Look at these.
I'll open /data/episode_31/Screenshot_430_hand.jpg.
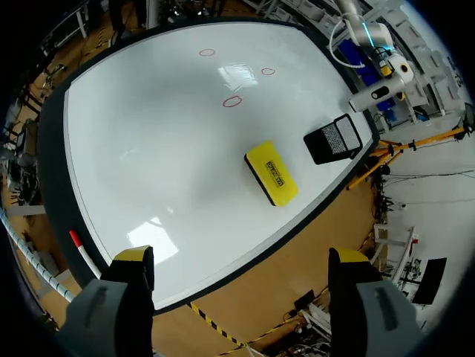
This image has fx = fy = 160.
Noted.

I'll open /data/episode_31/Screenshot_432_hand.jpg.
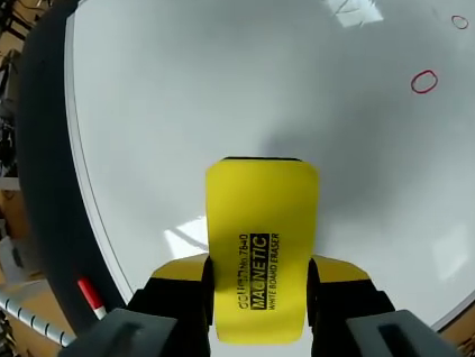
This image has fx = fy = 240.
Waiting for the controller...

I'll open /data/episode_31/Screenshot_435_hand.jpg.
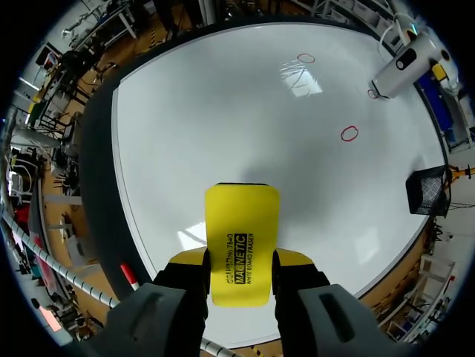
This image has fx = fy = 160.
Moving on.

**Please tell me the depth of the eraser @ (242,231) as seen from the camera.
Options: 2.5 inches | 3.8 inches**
3.8 inches

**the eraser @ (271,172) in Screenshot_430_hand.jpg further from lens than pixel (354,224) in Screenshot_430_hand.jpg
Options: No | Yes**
No

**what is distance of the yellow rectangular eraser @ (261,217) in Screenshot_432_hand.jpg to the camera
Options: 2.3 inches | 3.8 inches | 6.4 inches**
3.8 inches

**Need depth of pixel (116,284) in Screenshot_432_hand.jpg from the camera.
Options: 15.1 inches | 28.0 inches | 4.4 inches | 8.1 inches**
8.1 inches

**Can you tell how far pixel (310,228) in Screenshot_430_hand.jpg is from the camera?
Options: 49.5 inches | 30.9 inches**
49.5 inches

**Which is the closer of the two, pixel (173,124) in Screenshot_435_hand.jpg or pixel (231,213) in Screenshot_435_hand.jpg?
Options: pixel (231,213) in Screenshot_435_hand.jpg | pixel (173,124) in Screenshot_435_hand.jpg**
pixel (231,213) in Screenshot_435_hand.jpg

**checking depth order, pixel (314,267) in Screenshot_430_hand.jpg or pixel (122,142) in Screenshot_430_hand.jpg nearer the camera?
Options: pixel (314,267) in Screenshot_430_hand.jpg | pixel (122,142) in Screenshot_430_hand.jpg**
pixel (122,142) in Screenshot_430_hand.jpg

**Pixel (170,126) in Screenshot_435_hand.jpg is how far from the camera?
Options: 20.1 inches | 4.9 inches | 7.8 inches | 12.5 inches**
7.8 inches

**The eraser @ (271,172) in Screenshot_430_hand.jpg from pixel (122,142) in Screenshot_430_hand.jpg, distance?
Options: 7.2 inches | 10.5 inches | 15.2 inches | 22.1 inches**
10.5 inches

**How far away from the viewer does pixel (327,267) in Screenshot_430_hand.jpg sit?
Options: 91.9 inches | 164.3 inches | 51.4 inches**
51.4 inches

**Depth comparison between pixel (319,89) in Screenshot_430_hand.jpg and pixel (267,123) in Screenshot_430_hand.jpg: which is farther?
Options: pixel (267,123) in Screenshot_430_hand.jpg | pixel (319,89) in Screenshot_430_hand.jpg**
pixel (319,89) in Screenshot_430_hand.jpg

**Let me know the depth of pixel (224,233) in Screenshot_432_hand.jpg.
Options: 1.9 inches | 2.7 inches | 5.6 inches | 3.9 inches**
3.9 inches

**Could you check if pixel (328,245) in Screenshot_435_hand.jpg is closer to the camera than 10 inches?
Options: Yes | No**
Yes

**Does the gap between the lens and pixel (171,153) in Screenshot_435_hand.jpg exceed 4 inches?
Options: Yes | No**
Yes

